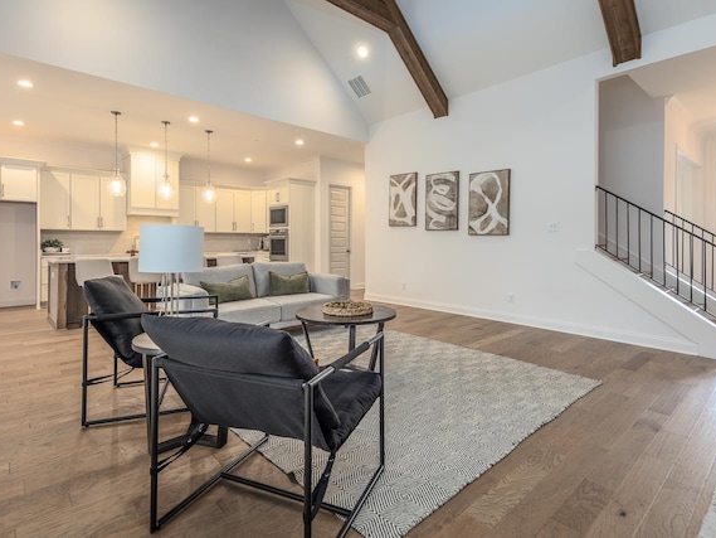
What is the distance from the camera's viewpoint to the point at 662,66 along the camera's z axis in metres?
4.31

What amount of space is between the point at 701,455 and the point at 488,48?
4.77 m

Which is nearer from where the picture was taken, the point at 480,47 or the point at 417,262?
the point at 480,47

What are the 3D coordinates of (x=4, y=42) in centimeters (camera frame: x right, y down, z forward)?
(-324, -207, 368)

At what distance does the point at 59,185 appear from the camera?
6.60 metres

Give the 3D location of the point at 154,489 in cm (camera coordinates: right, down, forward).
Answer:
(-77, 83, 152)

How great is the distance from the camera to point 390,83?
6182mm

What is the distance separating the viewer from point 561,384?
311 centimetres

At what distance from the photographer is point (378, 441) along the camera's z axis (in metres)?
2.22

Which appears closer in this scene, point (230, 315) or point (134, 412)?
point (134, 412)

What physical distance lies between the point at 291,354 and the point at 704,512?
71.0 inches

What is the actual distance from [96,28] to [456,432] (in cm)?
506

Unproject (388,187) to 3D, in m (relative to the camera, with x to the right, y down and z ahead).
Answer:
(0.51, -1.40, 6.98)

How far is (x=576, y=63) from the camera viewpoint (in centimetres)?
476

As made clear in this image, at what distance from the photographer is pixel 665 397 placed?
2.90m

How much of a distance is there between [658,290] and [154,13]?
620cm

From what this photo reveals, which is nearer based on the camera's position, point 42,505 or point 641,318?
point 42,505

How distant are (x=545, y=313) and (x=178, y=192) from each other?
666cm

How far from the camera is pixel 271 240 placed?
8.63m

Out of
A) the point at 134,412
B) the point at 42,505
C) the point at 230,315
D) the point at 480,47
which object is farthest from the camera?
the point at 480,47

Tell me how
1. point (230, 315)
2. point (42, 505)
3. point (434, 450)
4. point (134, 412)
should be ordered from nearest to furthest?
1. point (42, 505)
2. point (434, 450)
3. point (134, 412)
4. point (230, 315)

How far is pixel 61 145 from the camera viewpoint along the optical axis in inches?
271

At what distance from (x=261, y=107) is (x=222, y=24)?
1054 millimetres
